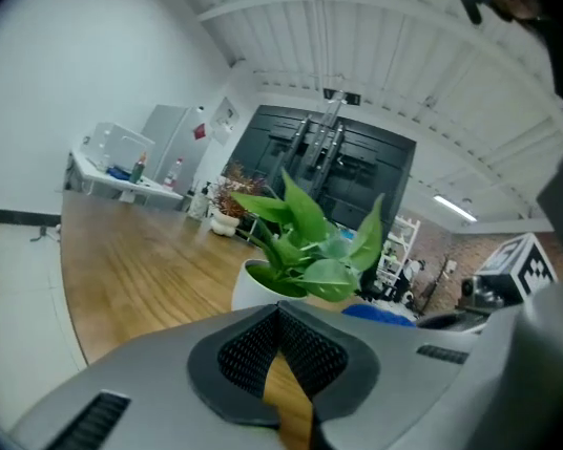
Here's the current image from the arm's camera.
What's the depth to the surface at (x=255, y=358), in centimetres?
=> Around 7.0 centimetres.
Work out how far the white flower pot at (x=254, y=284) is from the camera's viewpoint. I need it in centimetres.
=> Roughly 16.3 centimetres.
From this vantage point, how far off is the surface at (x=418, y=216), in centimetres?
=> I'd say 328.0 centimetres.
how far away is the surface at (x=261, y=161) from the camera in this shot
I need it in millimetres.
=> Estimated at 1019 millimetres.
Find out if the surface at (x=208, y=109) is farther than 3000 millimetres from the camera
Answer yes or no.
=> No.
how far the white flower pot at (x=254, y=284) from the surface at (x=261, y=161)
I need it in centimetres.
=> approx 99.5 centimetres
